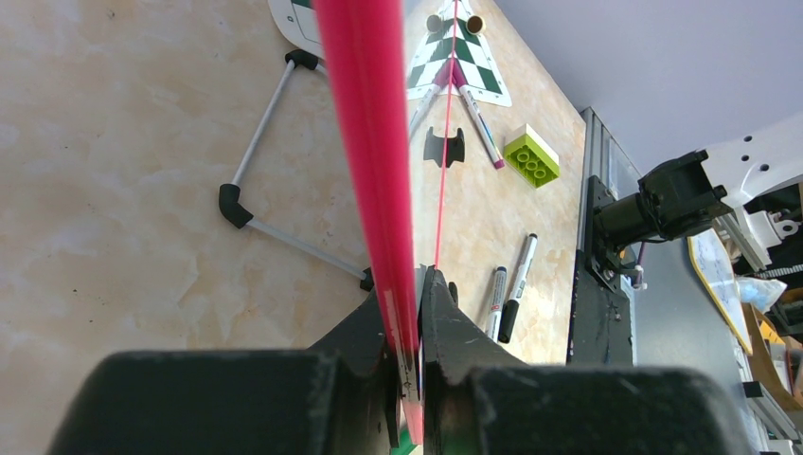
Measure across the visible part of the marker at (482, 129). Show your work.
Real span ≈ 12.7 cm
Edge pixels: (454, 67), (500, 167)
Apparent span = sqrt((500 - 454)^2 + (167 - 67)^2) = 110 px
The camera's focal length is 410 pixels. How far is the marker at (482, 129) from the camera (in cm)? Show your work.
Depth = focal length * real span / apparent span = 410 * 12.7 / 110 = 47.3 cm
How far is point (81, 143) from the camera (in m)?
0.193
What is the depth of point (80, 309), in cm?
17.0
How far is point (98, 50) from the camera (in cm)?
21.5
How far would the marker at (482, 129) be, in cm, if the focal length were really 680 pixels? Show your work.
Depth = focal length * real span / apparent span = 680 * 12.7 / 110 = 78.5 cm
